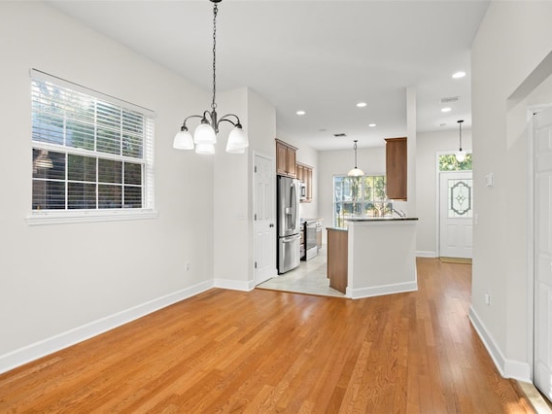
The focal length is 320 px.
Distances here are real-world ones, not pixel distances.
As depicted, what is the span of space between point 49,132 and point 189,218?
6.49 feet

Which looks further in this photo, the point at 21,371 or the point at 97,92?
the point at 97,92

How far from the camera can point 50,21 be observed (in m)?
2.76

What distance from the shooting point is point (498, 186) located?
2.54m

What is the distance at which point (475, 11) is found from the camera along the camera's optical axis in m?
2.83

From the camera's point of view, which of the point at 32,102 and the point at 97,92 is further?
the point at 97,92

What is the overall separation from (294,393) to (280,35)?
10.6ft

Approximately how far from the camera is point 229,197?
4.83 meters

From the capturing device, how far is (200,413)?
1936 millimetres

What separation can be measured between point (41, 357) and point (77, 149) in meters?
1.84

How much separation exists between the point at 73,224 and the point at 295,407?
2480 mm

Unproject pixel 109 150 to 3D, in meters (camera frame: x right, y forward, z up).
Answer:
(-1.77, 3.37, 0.60)

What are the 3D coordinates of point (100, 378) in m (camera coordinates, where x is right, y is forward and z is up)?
(-1.29, 2.34, -1.26)

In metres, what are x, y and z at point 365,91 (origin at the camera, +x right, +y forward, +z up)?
(1.39, 4.88, 1.78)

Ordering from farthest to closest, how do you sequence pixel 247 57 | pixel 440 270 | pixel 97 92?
pixel 440 270, pixel 247 57, pixel 97 92

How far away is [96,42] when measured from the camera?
3.18 metres

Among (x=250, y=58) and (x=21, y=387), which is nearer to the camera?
(x=21, y=387)

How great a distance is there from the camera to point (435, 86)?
4645mm

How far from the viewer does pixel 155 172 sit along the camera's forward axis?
3852 millimetres

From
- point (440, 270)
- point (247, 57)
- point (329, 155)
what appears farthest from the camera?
point (329, 155)

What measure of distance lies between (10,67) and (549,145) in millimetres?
3919

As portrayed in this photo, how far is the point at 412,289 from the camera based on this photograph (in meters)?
4.66

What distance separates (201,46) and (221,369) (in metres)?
3.23
